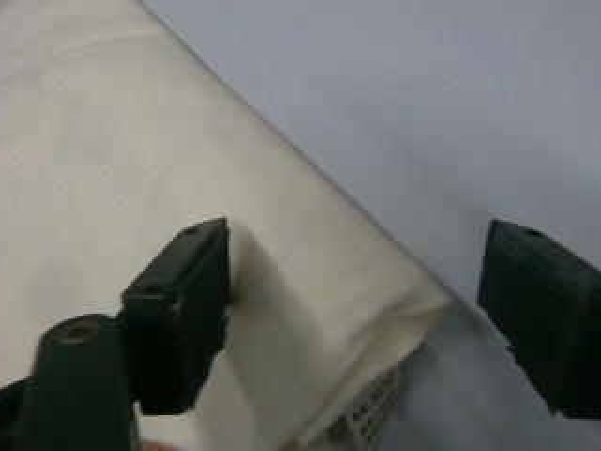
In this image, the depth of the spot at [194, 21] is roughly 17.7 centimeters.
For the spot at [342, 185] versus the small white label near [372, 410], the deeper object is the spot at [342, 185].
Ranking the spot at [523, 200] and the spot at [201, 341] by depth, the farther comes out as the spot at [523, 200].
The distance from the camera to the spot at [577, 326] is 6.3 centimeters.
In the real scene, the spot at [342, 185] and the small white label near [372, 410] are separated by 6.6 centimeters, point to point.
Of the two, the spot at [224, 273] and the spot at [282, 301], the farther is the spot at [282, 301].
